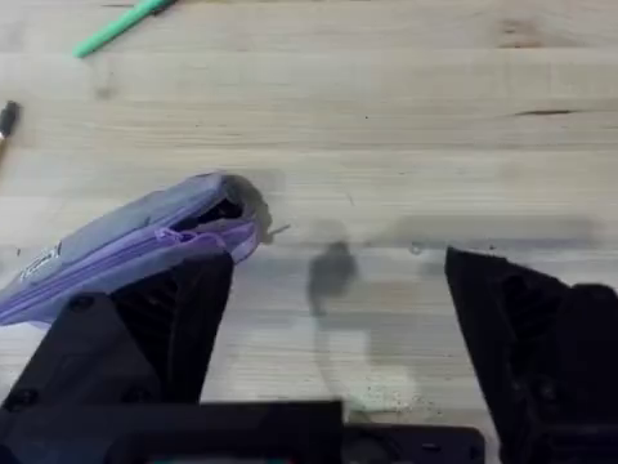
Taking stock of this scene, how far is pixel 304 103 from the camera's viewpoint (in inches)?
16.93

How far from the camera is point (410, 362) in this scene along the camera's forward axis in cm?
41.4

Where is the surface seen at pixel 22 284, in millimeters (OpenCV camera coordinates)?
(-214, 39, 366)

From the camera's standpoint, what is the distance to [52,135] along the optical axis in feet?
1.497

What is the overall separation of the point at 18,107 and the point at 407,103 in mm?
366

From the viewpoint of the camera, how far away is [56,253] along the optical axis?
0.377m

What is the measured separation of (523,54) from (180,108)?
1.033 ft

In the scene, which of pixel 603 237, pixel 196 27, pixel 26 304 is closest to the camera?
pixel 26 304

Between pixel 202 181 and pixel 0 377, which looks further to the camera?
pixel 0 377

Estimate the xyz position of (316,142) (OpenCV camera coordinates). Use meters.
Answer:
(0.007, -0.082, 0.428)

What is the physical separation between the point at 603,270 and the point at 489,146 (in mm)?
146

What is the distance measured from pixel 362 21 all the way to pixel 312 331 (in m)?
0.286

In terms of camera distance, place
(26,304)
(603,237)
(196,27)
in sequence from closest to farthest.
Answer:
(26,304), (603,237), (196,27)

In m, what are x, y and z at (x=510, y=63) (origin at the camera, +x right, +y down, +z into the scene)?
(0.180, -0.151, 0.410)

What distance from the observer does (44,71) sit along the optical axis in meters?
0.459

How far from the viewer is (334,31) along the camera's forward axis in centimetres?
42.8

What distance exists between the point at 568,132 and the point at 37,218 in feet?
1.611

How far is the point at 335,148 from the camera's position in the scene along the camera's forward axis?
1.397 feet

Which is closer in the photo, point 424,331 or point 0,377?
point 424,331

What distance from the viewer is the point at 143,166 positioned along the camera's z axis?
0.446 meters

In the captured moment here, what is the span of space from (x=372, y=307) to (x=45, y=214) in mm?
316

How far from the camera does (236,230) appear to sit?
360mm
